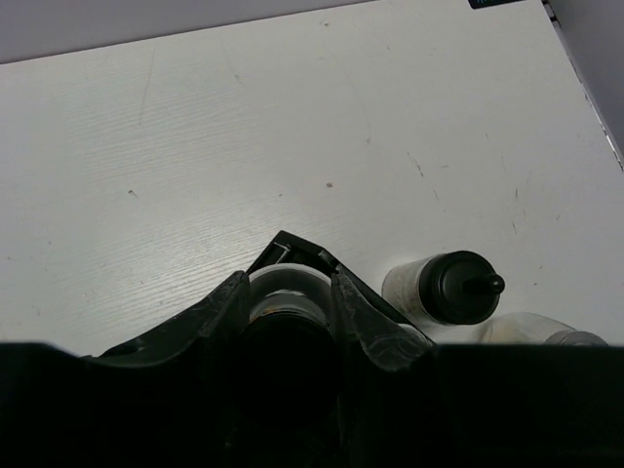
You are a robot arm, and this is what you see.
Prompt: the black-lidded jar located at column 453, row 288, width
(in centimetres) Answer in JSON.
Response: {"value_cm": 5.6}

Prompt: Tell me the distance between the camera and the black-lidded jar located at column 453, row 288. (in centimetres) Answer in JSON.
Response: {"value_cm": 30.6}

